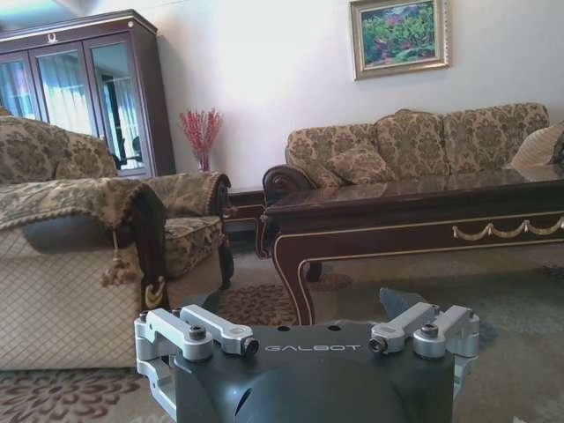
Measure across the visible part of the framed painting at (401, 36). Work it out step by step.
Actual size ≈ 81.0 cm
Edge pixels: (352, 40), (447, 33)
Size in the image = sqrt((447 - 352)^2 + (40 - 33)^2) = 95 px
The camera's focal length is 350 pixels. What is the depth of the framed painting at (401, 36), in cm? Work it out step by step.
Depth = focal length * actual size / size in the image = 350 * 81.0 / 95 = 298.4 cm
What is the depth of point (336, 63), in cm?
315.2
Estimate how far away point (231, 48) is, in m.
3.253
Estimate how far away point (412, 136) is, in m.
2.863
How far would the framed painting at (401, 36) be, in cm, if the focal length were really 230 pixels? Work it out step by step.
Depth = focal length * actual size / size in the image = 230 * 81.0 / 95 = 196.1 cm
